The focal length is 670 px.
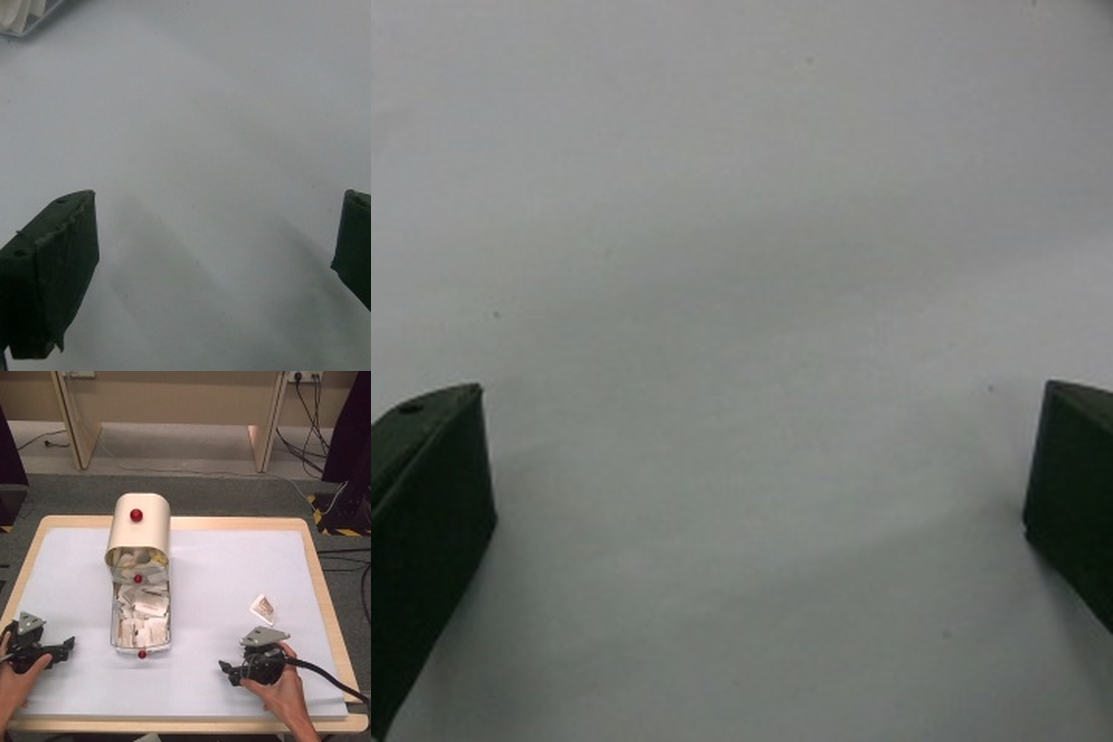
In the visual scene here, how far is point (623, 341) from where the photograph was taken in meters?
0.128

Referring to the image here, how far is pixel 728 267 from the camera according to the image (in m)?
0.136

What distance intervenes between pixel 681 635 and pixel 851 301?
0.064 metres

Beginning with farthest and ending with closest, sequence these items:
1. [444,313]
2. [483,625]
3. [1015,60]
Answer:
[1015,60], [444,313], [483,625]

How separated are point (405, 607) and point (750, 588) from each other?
51mm

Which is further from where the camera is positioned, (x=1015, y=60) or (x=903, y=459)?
(x=1015, y=60)

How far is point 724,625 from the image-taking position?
0.102m

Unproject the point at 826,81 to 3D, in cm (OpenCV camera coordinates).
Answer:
(2.1, -7.3, 17.1)

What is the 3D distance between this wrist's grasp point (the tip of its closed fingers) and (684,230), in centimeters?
4.8

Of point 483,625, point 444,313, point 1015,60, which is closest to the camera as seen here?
point 483,625

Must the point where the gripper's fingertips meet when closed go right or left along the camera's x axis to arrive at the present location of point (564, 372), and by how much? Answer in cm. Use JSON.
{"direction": "left", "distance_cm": 3.7}

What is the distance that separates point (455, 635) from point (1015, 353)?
100mm

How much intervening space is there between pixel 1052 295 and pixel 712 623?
0.280 ft

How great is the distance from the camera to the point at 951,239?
14.6cm

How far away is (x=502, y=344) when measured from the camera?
12.1cm

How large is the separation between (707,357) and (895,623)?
0.058 m

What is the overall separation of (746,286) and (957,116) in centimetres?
7.7

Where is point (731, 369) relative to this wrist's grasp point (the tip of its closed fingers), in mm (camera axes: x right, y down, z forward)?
(-6, -8, 13)

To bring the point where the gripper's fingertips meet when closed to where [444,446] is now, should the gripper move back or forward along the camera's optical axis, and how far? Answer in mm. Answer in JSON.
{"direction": "back", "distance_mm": 32}

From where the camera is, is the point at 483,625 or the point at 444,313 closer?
the point at 483,625

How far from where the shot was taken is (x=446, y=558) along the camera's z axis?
8.3 cm

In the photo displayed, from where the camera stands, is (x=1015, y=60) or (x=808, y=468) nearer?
(x=808, y=468)

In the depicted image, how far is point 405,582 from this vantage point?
0.236 ft

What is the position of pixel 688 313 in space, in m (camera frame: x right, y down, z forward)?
(-0.011, -0.011, 0.132)

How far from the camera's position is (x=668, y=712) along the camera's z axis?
96 millimetres

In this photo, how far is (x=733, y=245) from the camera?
138 millimetres

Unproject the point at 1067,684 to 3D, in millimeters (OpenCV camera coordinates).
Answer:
(43, 41, 90)
